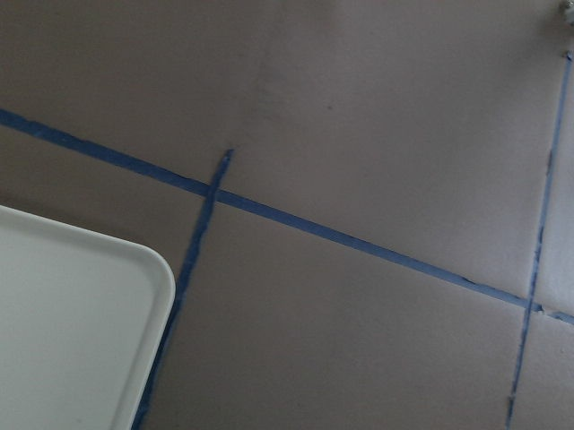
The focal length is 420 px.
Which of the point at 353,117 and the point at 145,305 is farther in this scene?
the point at 353,117

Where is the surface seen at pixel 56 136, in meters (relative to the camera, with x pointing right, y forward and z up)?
(-0.159, 0.287, 0.056)

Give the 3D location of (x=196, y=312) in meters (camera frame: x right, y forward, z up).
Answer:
(-0.071, 0.327, -0.074)

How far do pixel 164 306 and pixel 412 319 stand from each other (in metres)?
0.253

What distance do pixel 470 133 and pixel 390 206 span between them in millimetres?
151

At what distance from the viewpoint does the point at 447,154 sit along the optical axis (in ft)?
1.529

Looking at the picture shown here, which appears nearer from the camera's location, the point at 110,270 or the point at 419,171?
the point at 110,270

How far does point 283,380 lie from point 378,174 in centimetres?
21.4

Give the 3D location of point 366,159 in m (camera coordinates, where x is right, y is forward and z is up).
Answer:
(0.078, 0.412, 0.057)

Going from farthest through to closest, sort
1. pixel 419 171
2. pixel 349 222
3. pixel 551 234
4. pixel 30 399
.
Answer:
pixel 551 234 → pixel 419 171 → pixel 349 222 → pixel 30 399

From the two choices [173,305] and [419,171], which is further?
[419,171]

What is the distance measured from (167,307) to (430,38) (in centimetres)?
39.3

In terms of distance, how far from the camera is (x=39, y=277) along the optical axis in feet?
0.904

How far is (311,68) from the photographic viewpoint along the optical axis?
1.270 ft

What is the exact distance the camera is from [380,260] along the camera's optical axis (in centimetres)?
41.4

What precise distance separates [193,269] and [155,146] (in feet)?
0.324

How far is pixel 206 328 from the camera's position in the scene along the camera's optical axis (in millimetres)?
330

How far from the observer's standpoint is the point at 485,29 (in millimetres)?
508

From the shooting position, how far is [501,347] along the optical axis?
49.4 cm

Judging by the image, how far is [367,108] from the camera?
416 mm

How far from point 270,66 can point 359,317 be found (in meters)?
0.245

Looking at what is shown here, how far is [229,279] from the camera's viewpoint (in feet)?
1.116

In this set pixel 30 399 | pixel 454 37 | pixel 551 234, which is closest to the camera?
pixel 30 399
